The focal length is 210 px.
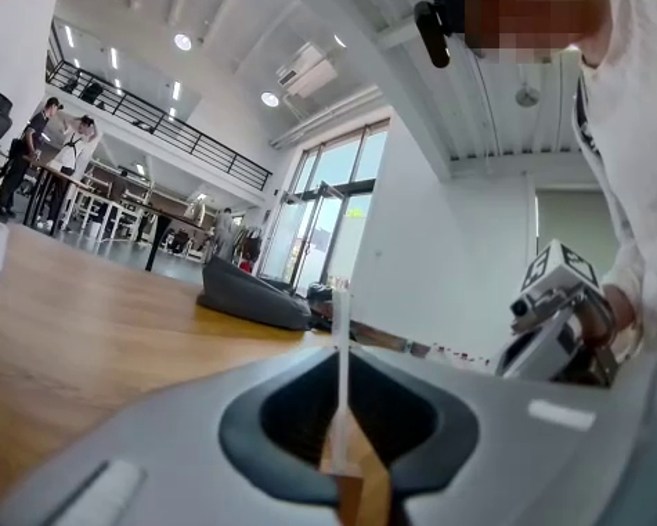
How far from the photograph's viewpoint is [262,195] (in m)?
5.955

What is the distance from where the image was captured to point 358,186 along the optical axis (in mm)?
3921

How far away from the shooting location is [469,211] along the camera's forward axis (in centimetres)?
218.4

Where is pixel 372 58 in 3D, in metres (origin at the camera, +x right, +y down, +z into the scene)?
(0.340, -1.602, 1.182)

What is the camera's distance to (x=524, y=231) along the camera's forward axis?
5.558ft

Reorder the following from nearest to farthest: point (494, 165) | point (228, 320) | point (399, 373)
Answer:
point (399, 373) → point (228, 320) → point (494, 165)

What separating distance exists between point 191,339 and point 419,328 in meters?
2.529

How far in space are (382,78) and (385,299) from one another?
2.527 meters

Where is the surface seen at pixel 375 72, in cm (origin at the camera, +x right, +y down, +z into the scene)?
(38.4, -157.8, 130.5)

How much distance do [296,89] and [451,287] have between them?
5.525 metres

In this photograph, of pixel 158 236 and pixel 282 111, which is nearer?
pixel 158 236

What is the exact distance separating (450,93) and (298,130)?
4848mm

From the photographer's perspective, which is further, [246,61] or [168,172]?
[168,172]

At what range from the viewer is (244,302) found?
20.03 inches

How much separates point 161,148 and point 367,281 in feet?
19.108

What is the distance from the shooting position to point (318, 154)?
5.288m

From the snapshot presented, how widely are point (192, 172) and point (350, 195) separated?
13.909 feet

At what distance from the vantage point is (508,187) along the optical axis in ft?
6.133

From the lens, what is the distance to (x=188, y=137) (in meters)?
4.504

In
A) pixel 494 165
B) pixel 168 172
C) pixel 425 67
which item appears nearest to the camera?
pixel 425 67

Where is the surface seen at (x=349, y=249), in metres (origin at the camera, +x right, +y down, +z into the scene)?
(0.382, -0.240, 3.806)

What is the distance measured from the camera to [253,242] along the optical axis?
5.323 m
